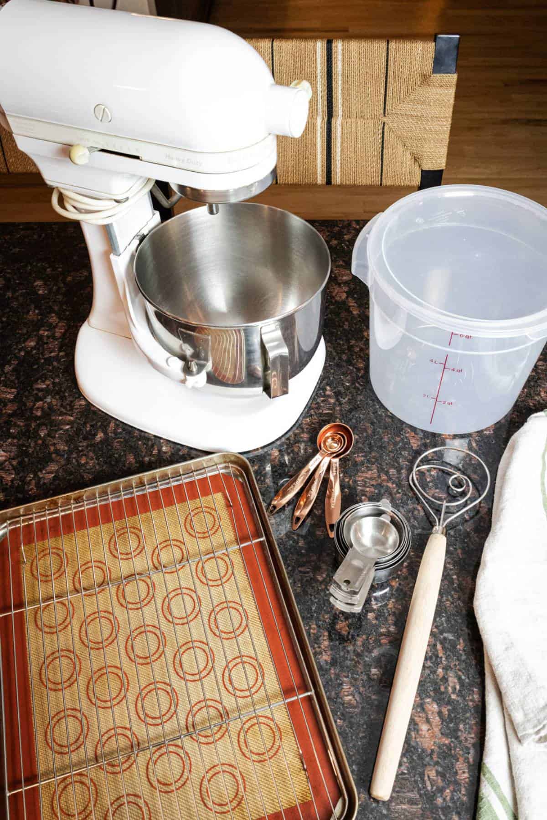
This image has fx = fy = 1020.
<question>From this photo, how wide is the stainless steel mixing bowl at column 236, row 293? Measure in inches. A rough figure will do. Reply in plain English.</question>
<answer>From the image, the width of the stainless steel mixing bowl at column 236, row 293 is estimated at 8 inches.</answer>
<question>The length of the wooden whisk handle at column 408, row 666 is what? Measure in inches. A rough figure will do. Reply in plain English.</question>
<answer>At its longest, the wooden whisk handle at column 408, row 666 measures roughly 9 inches.</answer>
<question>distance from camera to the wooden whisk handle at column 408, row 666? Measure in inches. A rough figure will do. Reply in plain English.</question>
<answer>The wooden whisk handle at column 408, row 666 appears at a camera distance of 35 inches.</answer>
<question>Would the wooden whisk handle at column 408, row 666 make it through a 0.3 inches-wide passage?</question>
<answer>No.</answer>
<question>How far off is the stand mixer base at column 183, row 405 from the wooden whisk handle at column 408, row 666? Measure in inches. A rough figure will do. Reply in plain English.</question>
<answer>The distance from the wooden whisk handle at column 408, row 666 to the stand mixer base at column 183, row 405 is 14 inches.</answer>
